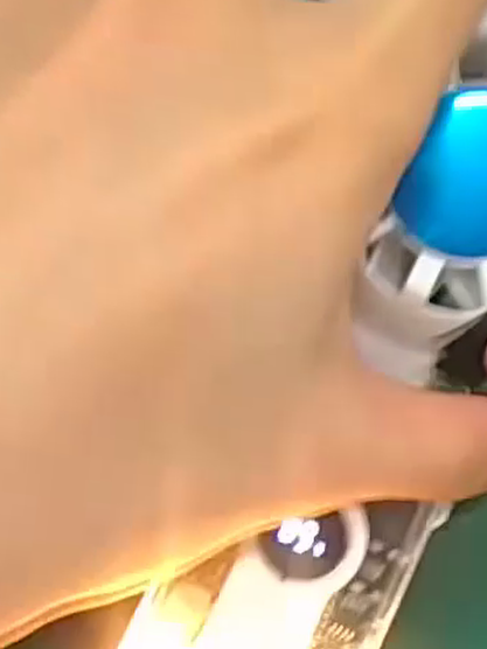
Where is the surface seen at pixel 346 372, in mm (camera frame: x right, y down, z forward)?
(15, 7, 126)

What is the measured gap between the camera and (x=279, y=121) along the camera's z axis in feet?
0.35

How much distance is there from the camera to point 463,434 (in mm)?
141

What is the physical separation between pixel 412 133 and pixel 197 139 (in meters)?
0.04

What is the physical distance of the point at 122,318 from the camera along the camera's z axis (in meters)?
0.10

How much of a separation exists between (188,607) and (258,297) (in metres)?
0.07

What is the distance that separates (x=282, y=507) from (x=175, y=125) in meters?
0.05

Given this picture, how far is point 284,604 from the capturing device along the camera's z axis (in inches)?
5.98

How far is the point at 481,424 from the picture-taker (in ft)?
0.47

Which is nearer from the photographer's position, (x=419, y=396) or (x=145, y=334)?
(x=145, y=334)

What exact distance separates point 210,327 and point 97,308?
1.5cm

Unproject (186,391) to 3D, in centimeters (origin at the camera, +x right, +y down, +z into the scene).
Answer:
(-0.7, 0.8, 10.8)

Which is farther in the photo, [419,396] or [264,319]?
[419,396]

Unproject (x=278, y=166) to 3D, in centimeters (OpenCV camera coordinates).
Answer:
(0.4, -1.9, 10.8)

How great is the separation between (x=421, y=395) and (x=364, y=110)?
4.7cm

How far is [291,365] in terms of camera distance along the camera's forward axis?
0.12 meters

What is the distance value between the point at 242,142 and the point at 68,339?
1.22 inches

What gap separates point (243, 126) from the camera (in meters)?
0.10

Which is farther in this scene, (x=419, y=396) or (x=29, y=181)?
(x=419, y=396)

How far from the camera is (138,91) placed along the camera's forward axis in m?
0.10

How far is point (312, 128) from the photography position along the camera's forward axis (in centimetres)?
10.9
